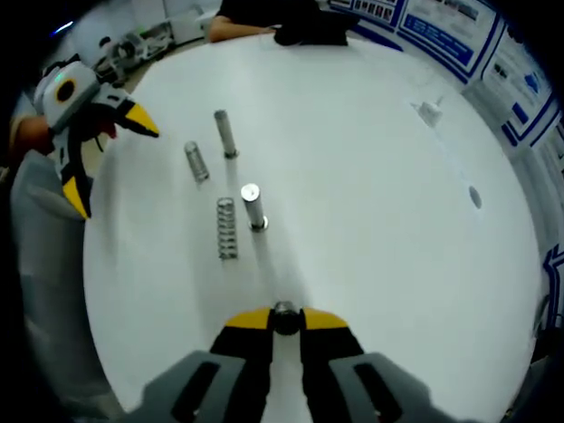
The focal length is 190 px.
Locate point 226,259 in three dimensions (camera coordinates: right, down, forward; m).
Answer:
(-0.047, 0.040, 0.153)

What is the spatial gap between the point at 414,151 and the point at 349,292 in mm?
213

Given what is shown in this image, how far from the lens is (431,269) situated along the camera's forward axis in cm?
14.9

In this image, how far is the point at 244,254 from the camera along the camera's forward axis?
155mm

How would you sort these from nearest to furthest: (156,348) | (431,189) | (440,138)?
(156,348), (431,189), (440,138)

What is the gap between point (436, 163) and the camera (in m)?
0.209

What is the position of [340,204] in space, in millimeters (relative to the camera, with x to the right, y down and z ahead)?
(56, -7, 175)

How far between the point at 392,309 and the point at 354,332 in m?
0.042

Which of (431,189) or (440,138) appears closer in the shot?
(431,189)

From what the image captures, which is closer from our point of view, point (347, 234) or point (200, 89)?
point (347, 234)

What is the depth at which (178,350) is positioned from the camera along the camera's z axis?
0.116 meters

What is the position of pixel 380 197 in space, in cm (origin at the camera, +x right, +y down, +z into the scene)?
(10.3, -1.6, 18.0)

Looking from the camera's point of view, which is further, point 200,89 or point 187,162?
point 200,89

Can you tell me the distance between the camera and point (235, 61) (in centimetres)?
30.8

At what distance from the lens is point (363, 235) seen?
6.45 inches

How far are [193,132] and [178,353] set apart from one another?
247mm

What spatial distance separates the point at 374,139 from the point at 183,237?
0.247m

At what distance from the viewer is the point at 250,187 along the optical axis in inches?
4.50

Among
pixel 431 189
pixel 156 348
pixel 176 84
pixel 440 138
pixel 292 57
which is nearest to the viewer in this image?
pixel 156 348

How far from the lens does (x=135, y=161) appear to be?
195 mm

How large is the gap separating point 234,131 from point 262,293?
181 mm

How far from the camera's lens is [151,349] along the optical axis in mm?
113

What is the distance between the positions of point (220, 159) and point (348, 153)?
0.469ft
